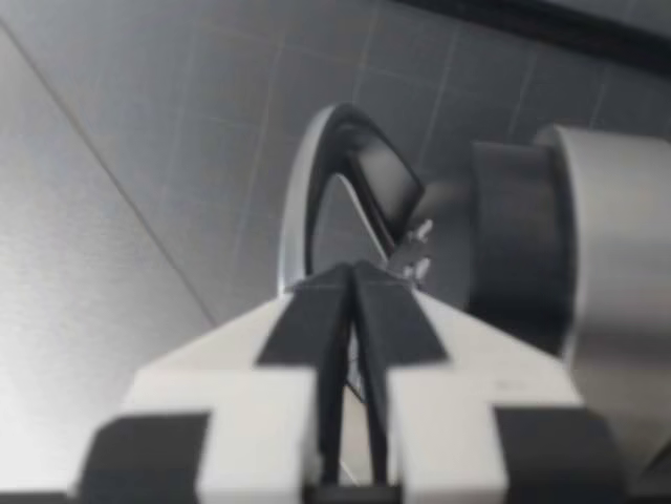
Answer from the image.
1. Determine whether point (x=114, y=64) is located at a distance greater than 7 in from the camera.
yes
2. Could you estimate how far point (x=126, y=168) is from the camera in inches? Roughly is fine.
15
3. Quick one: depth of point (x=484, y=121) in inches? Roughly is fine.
16
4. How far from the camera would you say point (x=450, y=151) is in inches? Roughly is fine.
16
